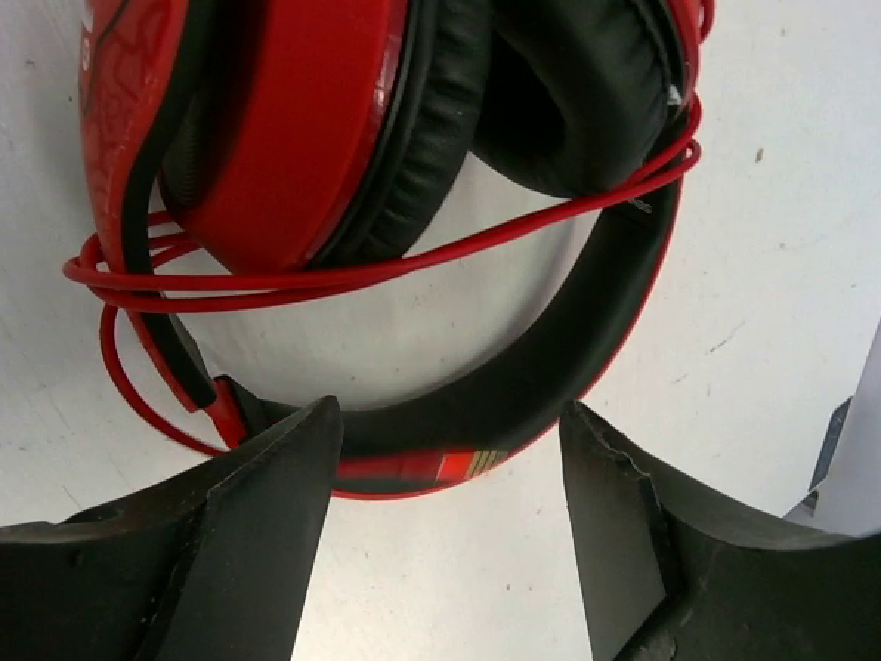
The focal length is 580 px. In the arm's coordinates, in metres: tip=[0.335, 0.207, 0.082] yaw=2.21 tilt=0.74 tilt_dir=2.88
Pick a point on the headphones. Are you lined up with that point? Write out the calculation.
Headphones: pixel (303, 121)
Spot straight below the gripper: (342, 326)
Offset right in the image: about -0.037 m
Offset up in the image: about 0.073 m
Image right, in the arm's axes = (cos(yaw), sin(yaw)) = (cos(2.21), sin(2.21)) = (-0.597, 0.803)
Image up, in the arm's axes = (-sin(yaw), cos(yaw)) = (-0.803, -0.597)
Move = offset right * image right + offset up * image up = -0.037 * (-0.597, 0.803) + 0.073 * (-0.803, -0.597) = (-0.037, -0.073) m
New position = tip + move = (0.335, 0.207) + (-0.037, -0.073) = (0.298, 0.134) m
Length of the move = sqrt((-0.037)^2 + (-0.073)^2) = 0.082 m
Lined up (within 0.02 m)? 0.082 >= 0.02, so no
